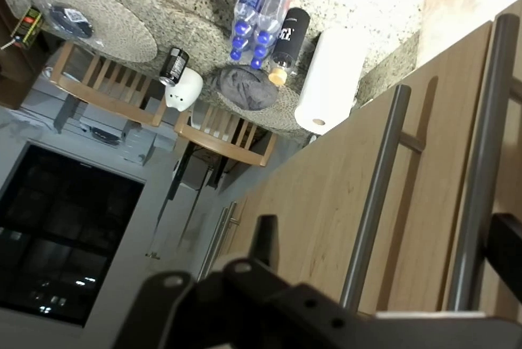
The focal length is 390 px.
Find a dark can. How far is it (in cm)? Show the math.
Location: (177, 56)
Endpoints: (165, 85), (181, 50)
Size in the image = sqrt((181 - 165)**2 + (85 - 50)**2) = 38 px
Physical size ~ 12.9 cm
Depth = focal length * physical size / size in the image = 390 * 12.9 / 38 = 132.4 cm
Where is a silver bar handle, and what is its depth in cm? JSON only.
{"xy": [504, 88], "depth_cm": 18.6}
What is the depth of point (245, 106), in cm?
143.6
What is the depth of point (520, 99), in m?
0.20
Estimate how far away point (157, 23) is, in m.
1.21
